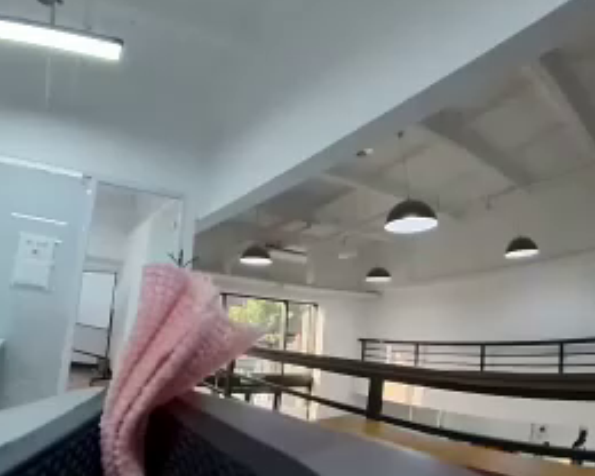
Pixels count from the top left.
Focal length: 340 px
> Is the surface at (40, 413) or is the surface at (376, 392) the farther one from the camera?
As for the surface at (40, 413) and the surface at (376, 392), the farther away is the surface at (376, 392).
> Which one's nearer, the surface at (447, 268) or the surface at (422, 46)?
Of the surface at (447, 268) and the surface at (422, 46), the one in front from the camera's view is the surface at (422, 46).
> The surface at (92, 310) is less than 2.6 m from camera, true? Return a boolean.
False
> Tell me the distance from the viewpoint to the surface at (172, 14).
In camera coordinates, the surface at (172, 14) has a depth of 2.54 m.
> Between the surface at (422, 46) and the surface at (40, 413), how far is it?
The actual distance between the surface at (40, 413) and the surface at (422, 46) is close to 1.92 m.
